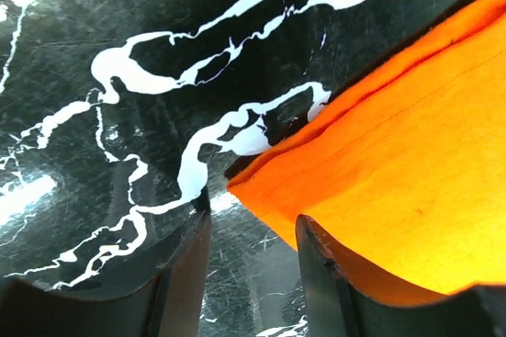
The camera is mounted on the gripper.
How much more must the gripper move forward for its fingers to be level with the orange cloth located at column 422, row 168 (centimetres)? 2.0
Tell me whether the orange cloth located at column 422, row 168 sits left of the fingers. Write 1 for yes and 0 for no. 0
